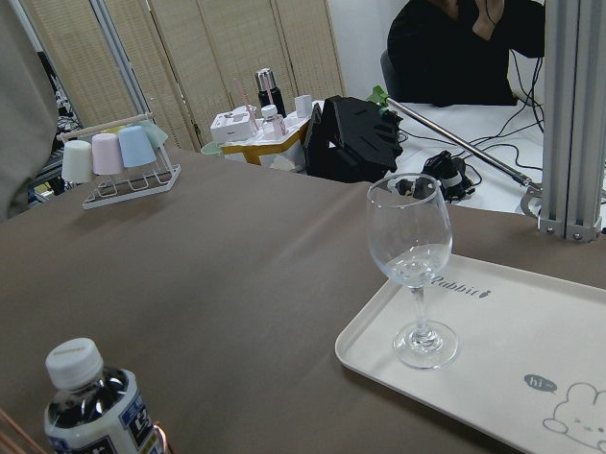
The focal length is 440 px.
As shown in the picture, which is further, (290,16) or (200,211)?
(290,16)

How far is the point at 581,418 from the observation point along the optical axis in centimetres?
38.2

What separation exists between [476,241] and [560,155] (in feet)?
0.503

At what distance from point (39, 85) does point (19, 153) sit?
28.8 cm

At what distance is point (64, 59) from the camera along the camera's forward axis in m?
1.632

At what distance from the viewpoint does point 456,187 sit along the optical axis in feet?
2.798

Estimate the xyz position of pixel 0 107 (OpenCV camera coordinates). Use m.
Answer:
(-1.088, -0.432, 1.592)

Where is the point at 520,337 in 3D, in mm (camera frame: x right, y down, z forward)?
(229, 117, 469)

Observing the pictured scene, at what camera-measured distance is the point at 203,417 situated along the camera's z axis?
0.486m

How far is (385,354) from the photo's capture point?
49.3cm

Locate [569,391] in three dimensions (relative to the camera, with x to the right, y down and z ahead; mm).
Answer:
(244, 150, 405)

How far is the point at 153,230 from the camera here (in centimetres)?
90.6

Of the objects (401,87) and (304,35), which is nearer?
(401,87)

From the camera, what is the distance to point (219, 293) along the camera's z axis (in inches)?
26.39

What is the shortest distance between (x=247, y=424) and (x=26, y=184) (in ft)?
5.202

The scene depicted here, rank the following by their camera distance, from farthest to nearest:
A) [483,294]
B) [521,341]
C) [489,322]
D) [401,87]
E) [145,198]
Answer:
[401,87] → [145,198] → [483,294] → [489,322] → [521,341]

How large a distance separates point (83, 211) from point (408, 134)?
35.03 inches

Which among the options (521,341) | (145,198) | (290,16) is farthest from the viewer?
(290,16)

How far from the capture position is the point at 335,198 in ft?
2.724

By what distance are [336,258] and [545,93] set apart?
13.55 inches

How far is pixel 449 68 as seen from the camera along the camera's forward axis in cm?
141.4

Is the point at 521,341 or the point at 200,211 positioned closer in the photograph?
the point at 521,341

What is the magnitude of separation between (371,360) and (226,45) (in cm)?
196.1
